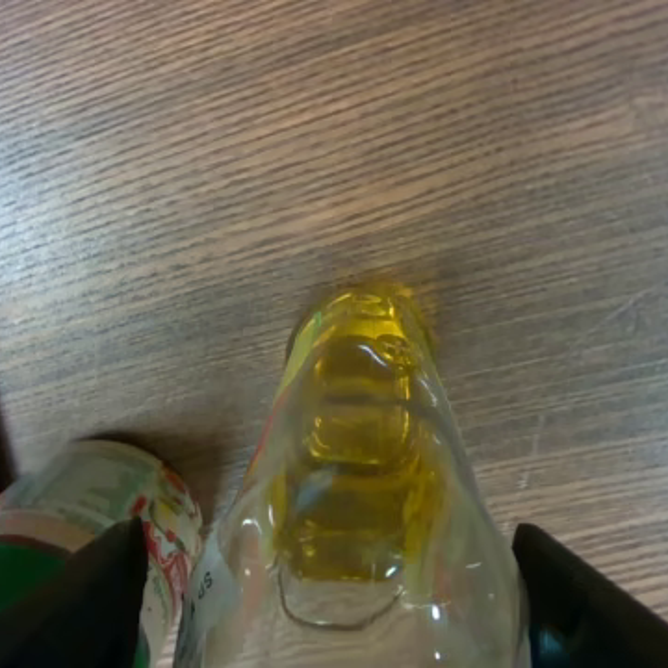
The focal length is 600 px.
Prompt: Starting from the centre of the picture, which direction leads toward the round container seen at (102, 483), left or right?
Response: left

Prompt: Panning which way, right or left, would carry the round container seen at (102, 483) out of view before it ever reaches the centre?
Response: right

